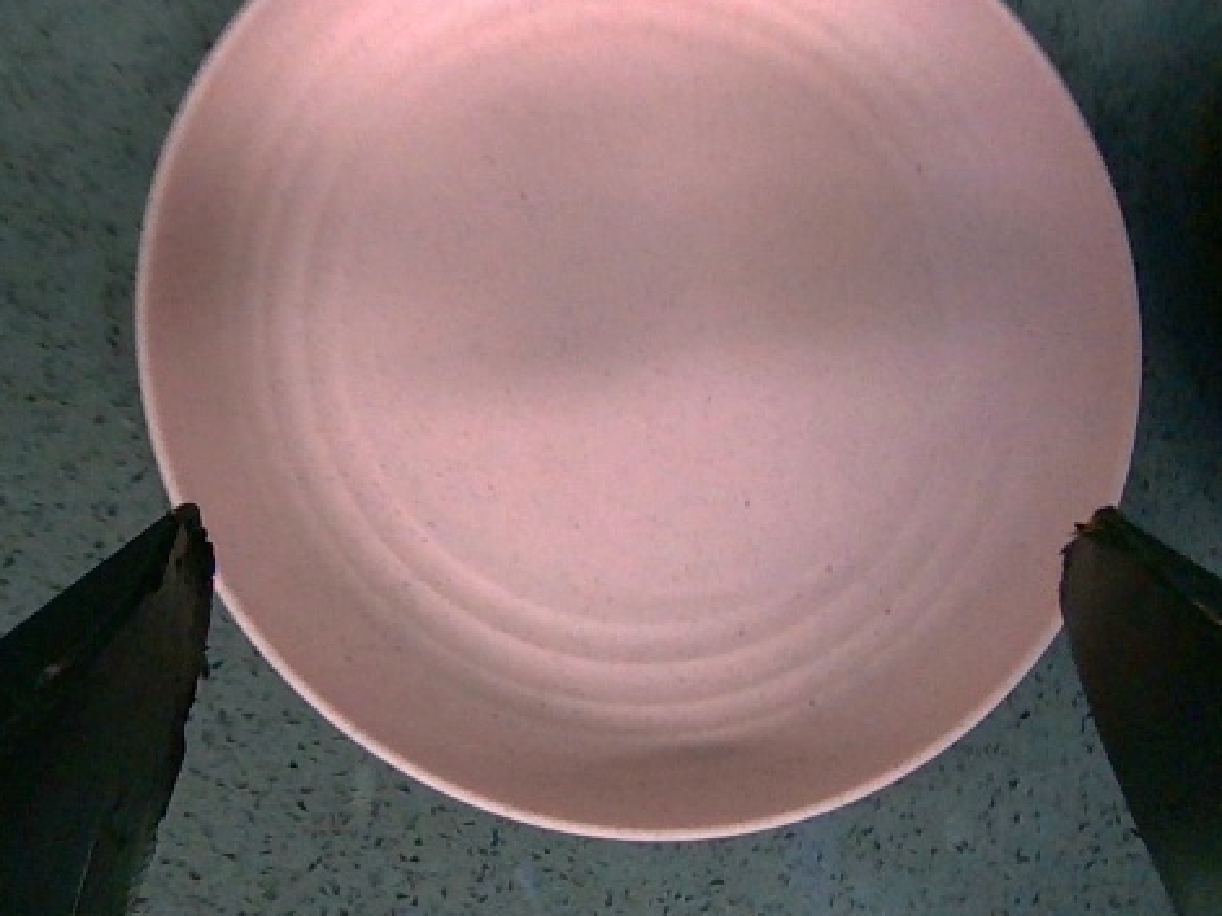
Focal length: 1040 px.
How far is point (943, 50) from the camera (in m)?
0.252
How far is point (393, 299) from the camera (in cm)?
23.8
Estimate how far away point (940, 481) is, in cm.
23.7
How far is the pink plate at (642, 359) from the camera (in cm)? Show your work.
Actual size ≈ 22.0 cm
Edges: (138, 336), (1137, 336)
Size in the image = 1137 − 138 = 999 px
Depth = focal length × actual size ÷ size in the image = 1040 × 22.0 ÷ 999 = 22.9 cm
